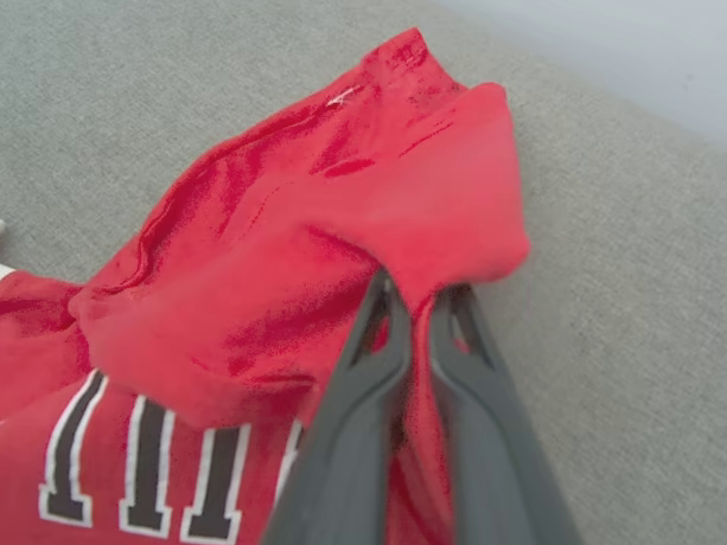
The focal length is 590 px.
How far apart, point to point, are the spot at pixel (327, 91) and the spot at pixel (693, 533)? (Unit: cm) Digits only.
28.0
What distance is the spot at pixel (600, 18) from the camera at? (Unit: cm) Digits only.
49.7
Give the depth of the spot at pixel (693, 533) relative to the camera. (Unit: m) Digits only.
0.209
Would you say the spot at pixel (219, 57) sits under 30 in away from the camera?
yes
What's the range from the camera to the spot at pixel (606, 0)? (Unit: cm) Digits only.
48.2
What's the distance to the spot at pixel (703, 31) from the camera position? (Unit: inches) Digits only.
17.4
